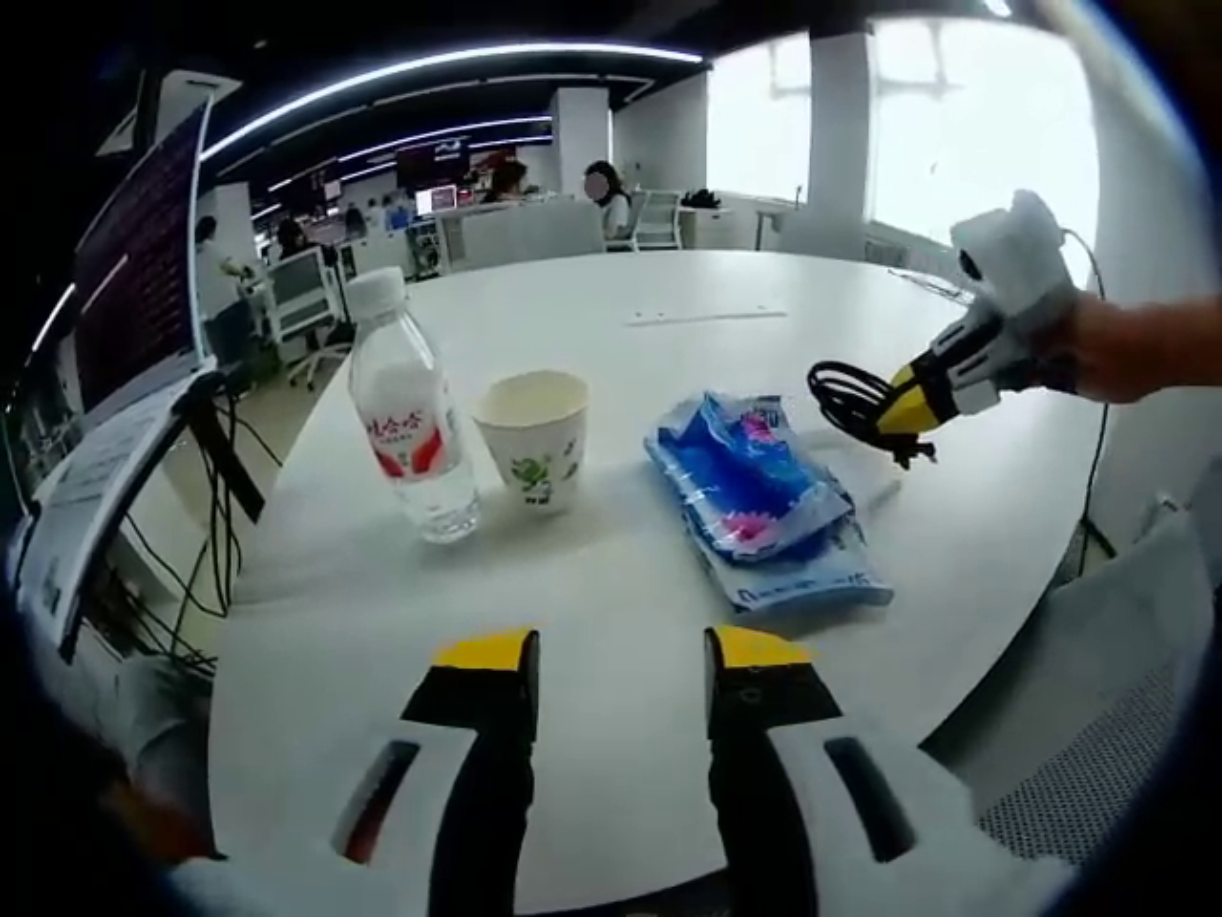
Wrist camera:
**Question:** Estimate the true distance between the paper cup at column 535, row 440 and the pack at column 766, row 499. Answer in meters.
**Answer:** around 0.15 m

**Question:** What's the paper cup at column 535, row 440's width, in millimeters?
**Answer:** around 62 mm

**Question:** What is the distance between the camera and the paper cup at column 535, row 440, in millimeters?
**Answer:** around 229 mm

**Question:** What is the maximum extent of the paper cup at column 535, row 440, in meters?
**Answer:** around 0.09 m

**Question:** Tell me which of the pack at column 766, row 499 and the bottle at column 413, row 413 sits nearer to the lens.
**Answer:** the bottle

